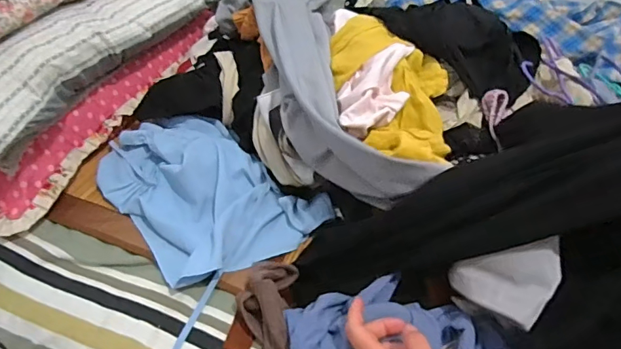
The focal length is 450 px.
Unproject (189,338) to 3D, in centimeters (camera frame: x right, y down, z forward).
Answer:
(-15.7, 20.8, 56.7)

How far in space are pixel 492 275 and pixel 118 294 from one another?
0.471 meters

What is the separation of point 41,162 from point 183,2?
1.433 feet

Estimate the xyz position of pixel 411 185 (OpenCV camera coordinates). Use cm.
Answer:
(11.4, 1.2, 53.9)

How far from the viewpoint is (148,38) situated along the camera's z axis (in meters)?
0.812

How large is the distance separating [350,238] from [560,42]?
0.750m

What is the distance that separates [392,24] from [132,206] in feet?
1.626

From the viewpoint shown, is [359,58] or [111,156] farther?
[111,156]

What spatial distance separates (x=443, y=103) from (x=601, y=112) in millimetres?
200

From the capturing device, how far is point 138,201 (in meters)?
0.688

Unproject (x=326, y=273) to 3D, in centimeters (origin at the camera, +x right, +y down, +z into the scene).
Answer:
(1.7, 12.3, 57.4)

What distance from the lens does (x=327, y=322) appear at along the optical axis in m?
0.514

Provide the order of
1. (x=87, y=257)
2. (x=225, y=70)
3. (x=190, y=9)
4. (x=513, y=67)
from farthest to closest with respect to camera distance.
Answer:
(x=190, y=9) > (x=225, y=70) > (x=513, y=67) > (x=87, y=257)

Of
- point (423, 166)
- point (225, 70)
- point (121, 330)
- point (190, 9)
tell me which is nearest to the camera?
point (423, 166)

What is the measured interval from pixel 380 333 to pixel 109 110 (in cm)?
61.5

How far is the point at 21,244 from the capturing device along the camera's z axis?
2.079ft

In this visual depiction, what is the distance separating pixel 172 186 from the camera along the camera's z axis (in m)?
0.716

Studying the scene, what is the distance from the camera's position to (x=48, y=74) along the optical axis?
24.69 inches

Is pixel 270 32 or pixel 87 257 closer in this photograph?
pixel 87 257

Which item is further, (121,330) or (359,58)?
(359,58)

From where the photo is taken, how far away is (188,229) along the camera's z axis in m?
0.670

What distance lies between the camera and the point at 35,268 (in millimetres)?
617

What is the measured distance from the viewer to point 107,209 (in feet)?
2.283
